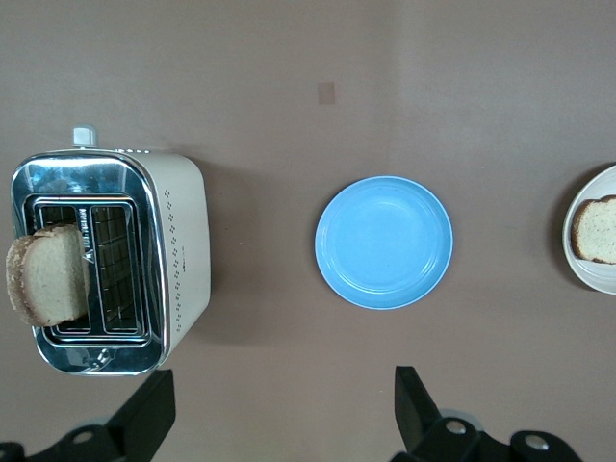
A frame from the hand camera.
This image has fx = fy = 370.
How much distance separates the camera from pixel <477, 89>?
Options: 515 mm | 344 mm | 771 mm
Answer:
515 mm
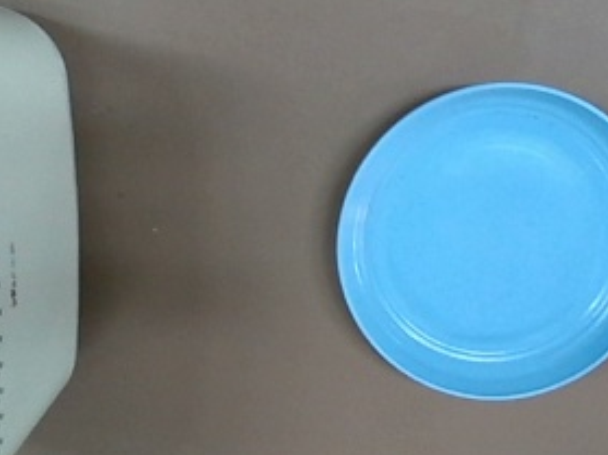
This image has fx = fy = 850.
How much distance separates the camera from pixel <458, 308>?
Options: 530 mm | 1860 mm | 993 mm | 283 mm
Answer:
530 mm
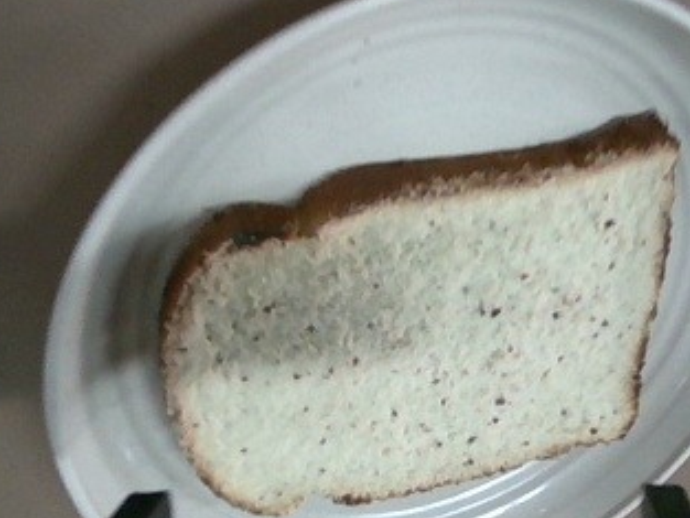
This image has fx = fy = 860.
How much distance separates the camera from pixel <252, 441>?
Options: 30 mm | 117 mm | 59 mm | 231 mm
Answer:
231 mm
